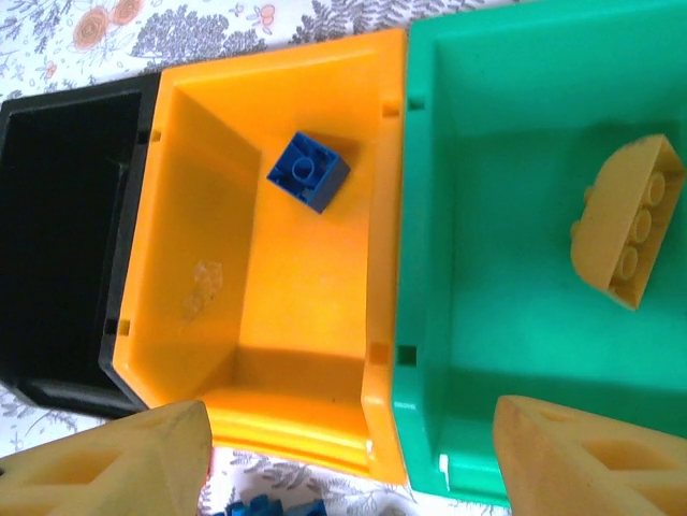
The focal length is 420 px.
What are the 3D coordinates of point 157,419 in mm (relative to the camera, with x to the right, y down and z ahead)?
(-36, 31, 80)

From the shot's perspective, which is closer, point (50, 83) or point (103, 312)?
point (103, 312)

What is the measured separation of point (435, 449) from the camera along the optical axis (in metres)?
0.155

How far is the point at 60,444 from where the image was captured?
7.0 centimetres

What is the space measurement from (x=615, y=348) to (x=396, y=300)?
4.35 inches

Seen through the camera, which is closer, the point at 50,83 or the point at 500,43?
the point at 500,43

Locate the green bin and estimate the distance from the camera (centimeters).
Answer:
[505, 324], 19.7 centimeters

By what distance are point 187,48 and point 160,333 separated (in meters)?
0.228

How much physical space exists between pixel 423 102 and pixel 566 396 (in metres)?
0.140

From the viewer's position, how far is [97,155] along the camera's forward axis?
0.288m

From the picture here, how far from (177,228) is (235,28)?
0.179 metres

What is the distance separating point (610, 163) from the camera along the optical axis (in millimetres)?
168

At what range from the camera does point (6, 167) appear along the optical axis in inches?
9.36

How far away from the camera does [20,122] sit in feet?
0.795

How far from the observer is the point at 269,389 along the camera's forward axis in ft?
0.759

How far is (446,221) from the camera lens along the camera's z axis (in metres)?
0.179

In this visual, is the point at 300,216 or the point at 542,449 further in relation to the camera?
the point at 300,216

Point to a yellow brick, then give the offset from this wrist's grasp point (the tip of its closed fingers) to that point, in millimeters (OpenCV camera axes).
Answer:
(628,231), offset (105, -45, 64)

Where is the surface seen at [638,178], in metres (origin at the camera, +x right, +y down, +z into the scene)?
(0.112, -0.030, 0.160)
